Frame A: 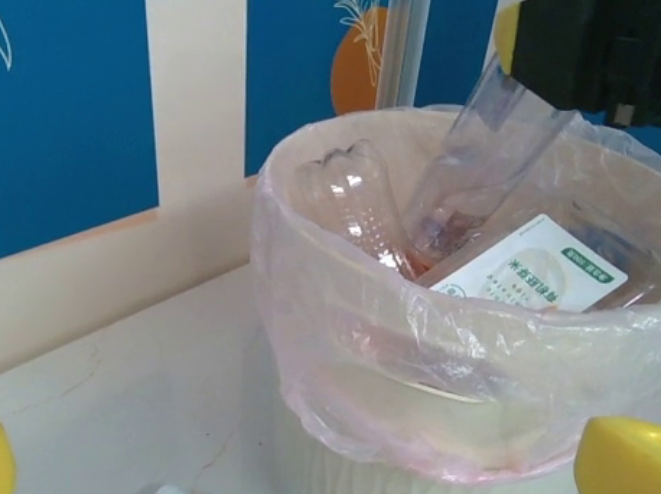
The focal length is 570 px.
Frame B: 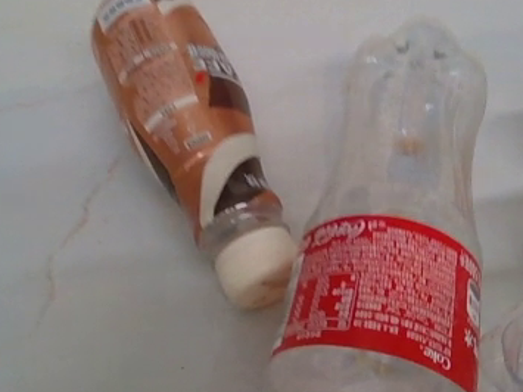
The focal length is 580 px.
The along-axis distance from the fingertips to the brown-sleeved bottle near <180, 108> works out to 15.7 cm.
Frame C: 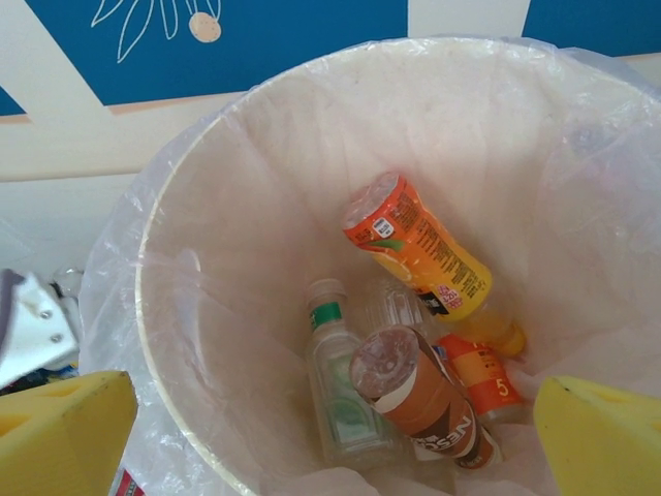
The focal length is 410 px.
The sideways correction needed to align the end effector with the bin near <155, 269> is 8.5 cm to the left.
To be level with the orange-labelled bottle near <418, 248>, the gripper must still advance 21.2 cm.
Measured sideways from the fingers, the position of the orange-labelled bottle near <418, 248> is 6.6 cm to the right.
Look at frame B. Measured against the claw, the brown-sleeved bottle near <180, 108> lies left.
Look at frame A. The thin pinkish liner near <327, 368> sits 17.8 cm from the gripper's fingertips.
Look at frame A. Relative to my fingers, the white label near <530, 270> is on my right.
